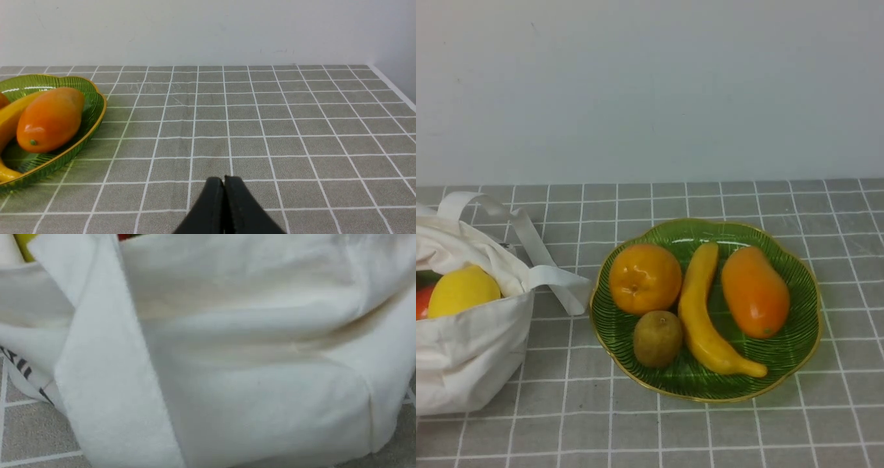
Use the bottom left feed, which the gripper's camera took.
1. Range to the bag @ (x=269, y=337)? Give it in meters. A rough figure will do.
roughly 0.24 meters
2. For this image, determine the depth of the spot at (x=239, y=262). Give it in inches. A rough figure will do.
roughly 9 inches
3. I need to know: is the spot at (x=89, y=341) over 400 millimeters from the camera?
no
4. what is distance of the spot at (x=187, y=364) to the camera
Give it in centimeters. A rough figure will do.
roughly 23 centimeters
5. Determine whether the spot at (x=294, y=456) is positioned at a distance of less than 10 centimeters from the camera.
no
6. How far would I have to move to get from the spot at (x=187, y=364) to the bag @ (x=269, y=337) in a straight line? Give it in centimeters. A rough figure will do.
roughly 3 centimeters
